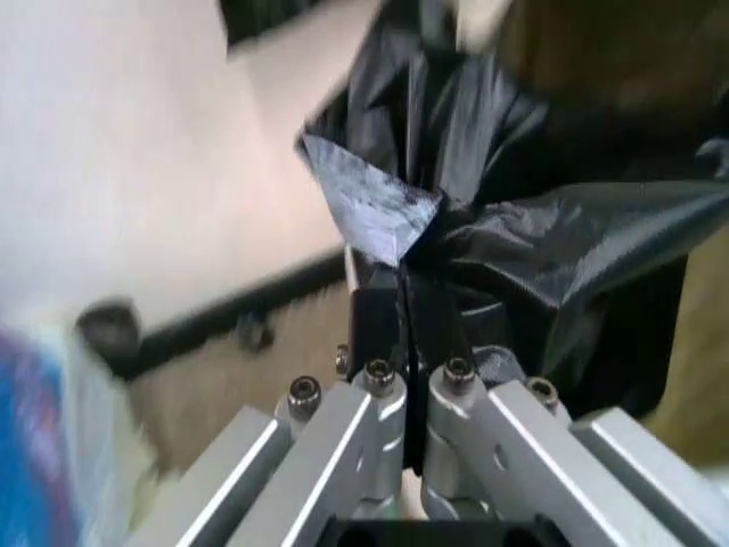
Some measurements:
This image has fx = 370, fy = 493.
I'd like to know which is nearer the camera: the point at (x=287, y=213) or the point at (x=72, y=449). point at (x=72, y=449)
Please report the distance between the lens and the point at (x=33, y=450). (in millimeters) A rough figure will do. Number only. 298
So how far away from us is the point at (x=140, y=234) in this picture? (in millimeters) A rough figure will do. Number only. 416
Estimate depth: the point at (x=104, y=97). (in millimeters) A rough figure will do. Number only. 333
What's the distance from my viewpoint to the point at (x=284, y=43)? (in millimeters) A rough figure will do. Number only. 363
Does the gap between the lens and the point at (x=220, y=302) exceed 300 millimetres? Yes.
